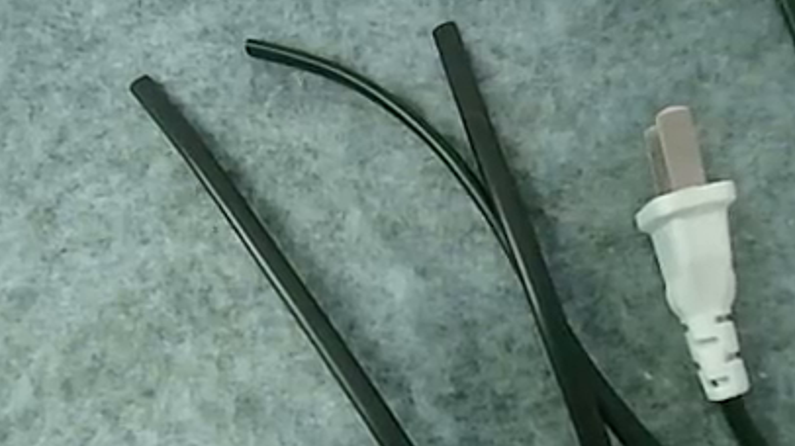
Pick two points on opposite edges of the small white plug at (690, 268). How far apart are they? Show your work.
Actual size ≈ 5.2 cm
Edge pixels: (678, 107), (698, 371)
Apparent size = sqrt((698 - 678)^2 + (371 - 107)^2) = 265 px
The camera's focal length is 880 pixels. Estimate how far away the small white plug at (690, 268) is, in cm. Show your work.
Depth = focal length * actual size / apparent size = 880 * 5.2 / 265 = 17.3 cm
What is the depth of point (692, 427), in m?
0.177
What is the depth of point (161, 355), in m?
0.190
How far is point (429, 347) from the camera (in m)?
0.184
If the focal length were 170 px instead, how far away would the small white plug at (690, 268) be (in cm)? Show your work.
Depth = focal length * actual size / apparent size = 170 * 5.2 / 265 = 3.3 cm
